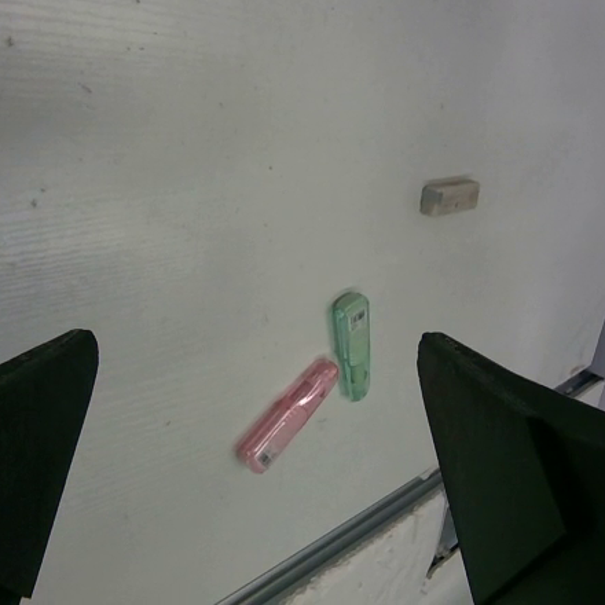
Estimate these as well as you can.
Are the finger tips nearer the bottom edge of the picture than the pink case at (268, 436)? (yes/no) no
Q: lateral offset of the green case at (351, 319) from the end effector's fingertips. right by 2.1 inches
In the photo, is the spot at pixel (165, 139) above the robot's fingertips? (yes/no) yes
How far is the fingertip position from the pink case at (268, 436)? around 7.7 inches
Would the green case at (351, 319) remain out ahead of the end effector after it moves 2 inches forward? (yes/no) yes
